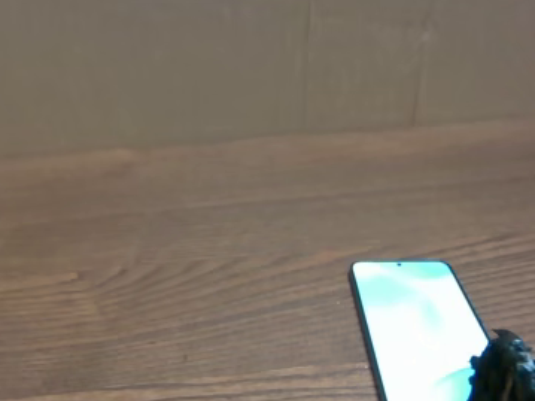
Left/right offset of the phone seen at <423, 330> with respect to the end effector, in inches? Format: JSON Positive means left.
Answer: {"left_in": -5.4}
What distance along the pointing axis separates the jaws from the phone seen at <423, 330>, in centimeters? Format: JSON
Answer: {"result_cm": 17.4}
